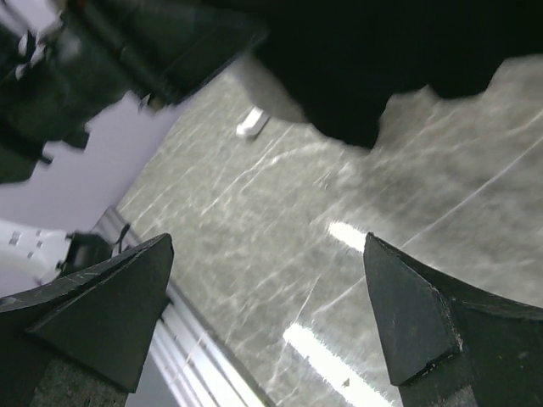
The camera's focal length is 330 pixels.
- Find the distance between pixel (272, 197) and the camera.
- Somewhere near 51.7 centimetres.
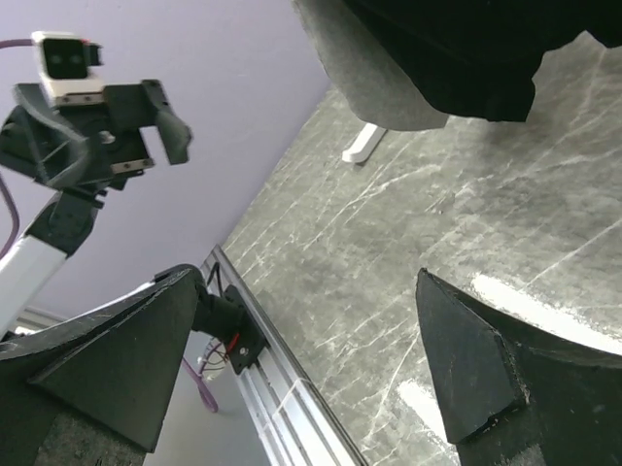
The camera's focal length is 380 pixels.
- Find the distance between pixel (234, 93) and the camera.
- Somewhere near 81.8 centimetres.
